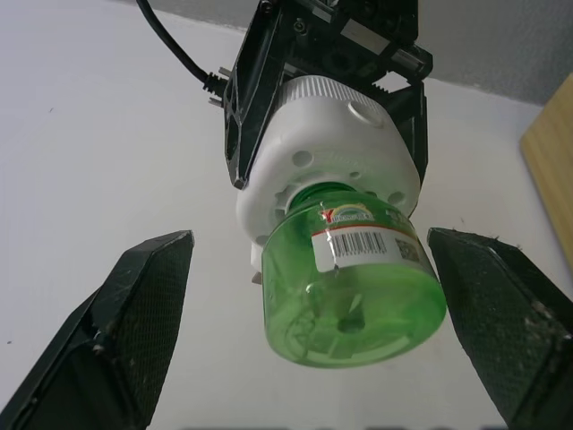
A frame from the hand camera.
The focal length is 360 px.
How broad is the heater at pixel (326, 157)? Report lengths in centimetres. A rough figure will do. 6 cm.
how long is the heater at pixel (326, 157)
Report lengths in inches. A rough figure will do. 4 in.
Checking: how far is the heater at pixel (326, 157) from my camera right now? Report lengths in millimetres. 101 mm.
